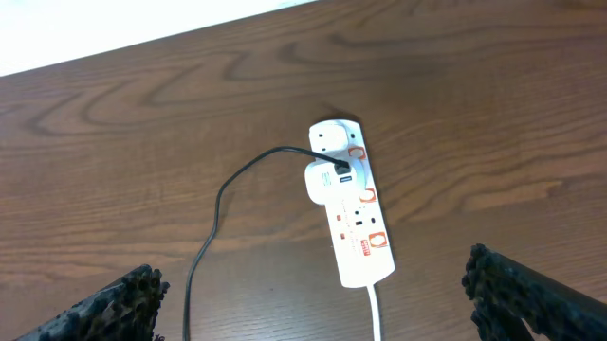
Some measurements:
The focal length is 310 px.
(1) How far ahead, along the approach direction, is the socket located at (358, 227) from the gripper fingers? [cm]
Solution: 23.4
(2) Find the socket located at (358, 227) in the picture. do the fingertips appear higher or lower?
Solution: lower
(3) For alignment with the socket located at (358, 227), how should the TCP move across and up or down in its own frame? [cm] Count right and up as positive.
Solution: [6.7, -14.5]
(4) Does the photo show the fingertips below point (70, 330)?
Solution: no
